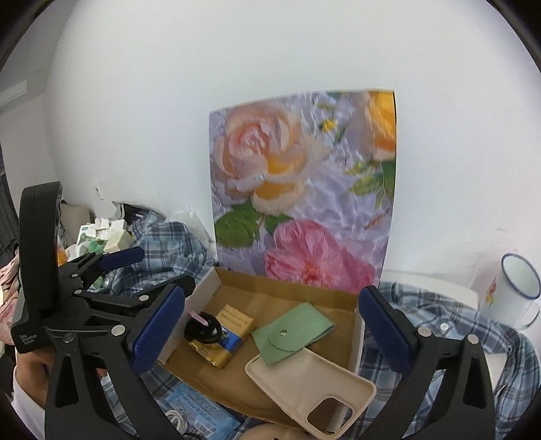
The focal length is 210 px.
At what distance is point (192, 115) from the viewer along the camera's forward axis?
344 millimetres

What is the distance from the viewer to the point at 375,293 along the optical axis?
0.302 ft

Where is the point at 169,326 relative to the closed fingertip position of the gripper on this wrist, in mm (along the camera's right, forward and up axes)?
(-50, -45, -12)

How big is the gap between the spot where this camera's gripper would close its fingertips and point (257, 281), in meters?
0.183

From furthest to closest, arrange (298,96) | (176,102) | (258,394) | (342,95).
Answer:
(176,102), (298,96), (342,95), (258,394)

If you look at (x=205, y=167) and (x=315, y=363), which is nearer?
(x=315, y=363)

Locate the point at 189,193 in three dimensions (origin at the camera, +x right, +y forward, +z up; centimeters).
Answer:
(-18.5, 44.9, 7.5)

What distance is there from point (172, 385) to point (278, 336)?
0.161 m

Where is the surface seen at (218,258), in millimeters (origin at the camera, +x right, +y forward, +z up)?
(-101, 397, -64)

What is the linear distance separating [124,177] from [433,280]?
2.885ft

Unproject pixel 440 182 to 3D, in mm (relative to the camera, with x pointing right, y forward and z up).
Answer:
(245, 220, 62)

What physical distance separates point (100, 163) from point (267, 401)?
0.946 m

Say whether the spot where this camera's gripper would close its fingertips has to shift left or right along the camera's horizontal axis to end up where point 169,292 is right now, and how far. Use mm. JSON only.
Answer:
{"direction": "left", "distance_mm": 52}

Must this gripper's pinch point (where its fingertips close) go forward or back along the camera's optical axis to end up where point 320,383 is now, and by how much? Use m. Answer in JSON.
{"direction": "forward", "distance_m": 0.032}

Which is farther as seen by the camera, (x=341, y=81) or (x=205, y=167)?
(x=205, y=167)

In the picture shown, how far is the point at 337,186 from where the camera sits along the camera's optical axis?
0.251 m

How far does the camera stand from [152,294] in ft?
0.379

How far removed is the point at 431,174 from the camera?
223mm

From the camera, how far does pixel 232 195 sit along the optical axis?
33.8cm

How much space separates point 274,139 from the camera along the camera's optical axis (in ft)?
0.903

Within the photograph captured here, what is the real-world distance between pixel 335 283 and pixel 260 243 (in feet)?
0.437

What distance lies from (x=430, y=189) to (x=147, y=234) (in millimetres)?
518

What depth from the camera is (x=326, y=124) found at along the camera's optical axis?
235 mm

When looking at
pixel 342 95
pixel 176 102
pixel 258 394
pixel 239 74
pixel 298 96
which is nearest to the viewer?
pixel 258 394

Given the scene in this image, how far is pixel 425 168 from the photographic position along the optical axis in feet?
0.733

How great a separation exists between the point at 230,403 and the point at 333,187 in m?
0.289
